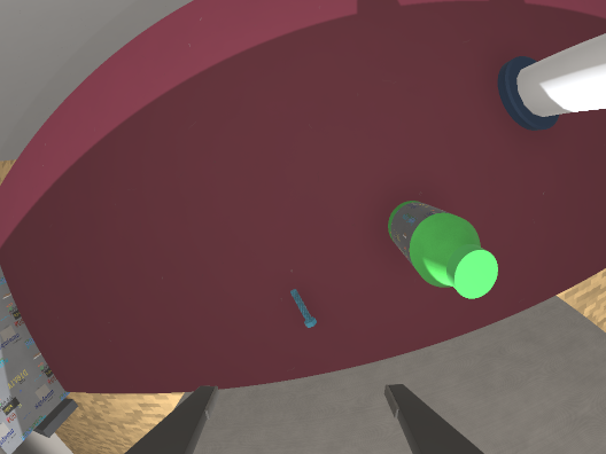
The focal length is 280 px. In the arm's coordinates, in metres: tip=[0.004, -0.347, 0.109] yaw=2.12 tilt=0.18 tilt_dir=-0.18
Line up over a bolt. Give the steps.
Bolt: at (303, 310)
Spot straight below the gripper: (322, 256)
Error right in the image ~ -0.020 m
Error up in the image ~ -0.061 m
Image right, in the arm's axes = (cos(yaw), sin(yaw)) = (cos(2.12), sin(2.12)) = (-0.522, 0.853)
Image up, in the arm's axes = (-sin(yaw), cos(yaw)) = (-0.853, -0.522)
Move = error right * image right + error up * image up = -0.020 * (-0.522, 0.853) + (-0.061) * (-0.853, -0.522) = (0.062, 0.015) m
Target = tip + move = (0.004, -0.347) + (0.062, 0.015) = (0.066, -0.332) m
Distance to move = sqrt(0.062**2 + 0.015**2) = 0.064 m
Lined up before the move (within 0.02 m)? 0.064 >= 0.02, so no
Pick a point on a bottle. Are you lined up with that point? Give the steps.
Bottle: at (443, 249)
Spot straight below the gripper: (322, 256)
Error right in the image ~ 0.081 m
Error up in the image ~ 0.046 m
Image right, in the arm's axes = (cos(yaw), sin(yaw)) = (cos(2.12), sin(2.12)) = (-0.522, 0.853)
Image up, in the arm's axes = (-sin(yaw), cos(yaw)) = (-0.853, -0.522)
Move = error right * image right + error up * image up = 0.081 * (-0.522, 0.853) + 0.046 * (-0.853, -0.522) = (-0.082, 0.045) m
Target = tip + move = (0.004, -0.347) + (-0.082, 0.045) = (-0.078, -0.302) m
Distance to move = sqrt((-0.082)**2 + 0.045**2) = 0.094 m
Lined up (within 0.02 m)? 0.094 >= 0.02, so no
